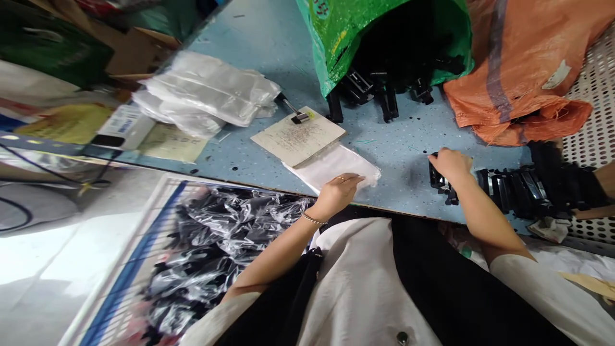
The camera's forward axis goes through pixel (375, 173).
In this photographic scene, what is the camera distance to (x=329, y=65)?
14.98 inches

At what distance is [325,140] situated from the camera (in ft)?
1.33

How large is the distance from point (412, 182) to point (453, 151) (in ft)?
0.49

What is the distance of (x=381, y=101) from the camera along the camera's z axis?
0.46 metres

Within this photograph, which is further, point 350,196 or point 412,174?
point 412,174

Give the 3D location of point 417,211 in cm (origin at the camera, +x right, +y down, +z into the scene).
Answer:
(11.4, 13.9, 41.5)

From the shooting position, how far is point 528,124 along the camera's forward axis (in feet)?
1.68

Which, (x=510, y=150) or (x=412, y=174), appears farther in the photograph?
(x=510, y=150)

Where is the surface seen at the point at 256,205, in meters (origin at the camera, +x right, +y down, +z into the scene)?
(-0.480, 0.173, 0.611)

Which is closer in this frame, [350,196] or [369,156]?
[350,196]

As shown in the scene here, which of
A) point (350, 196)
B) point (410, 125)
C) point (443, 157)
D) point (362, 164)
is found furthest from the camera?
point (410, 125)

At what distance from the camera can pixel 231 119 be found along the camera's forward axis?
369 mm

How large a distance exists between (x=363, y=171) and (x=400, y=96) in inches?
14.10

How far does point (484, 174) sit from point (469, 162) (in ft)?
0.49

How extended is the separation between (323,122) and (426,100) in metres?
0.34

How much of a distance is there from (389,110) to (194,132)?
0.51 metres

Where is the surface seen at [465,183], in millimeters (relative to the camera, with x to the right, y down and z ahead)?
(197, 29, 334)

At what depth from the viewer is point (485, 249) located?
31.0cm

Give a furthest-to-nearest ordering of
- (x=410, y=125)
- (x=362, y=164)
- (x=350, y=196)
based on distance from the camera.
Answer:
(x=410, y=125) → (x=362, y=164) → (x=350, y=196)

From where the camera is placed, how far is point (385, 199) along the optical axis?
41.2cm

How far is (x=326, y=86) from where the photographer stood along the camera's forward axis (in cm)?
40.9

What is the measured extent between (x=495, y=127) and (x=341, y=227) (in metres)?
0.62

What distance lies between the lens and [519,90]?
1.237 feet
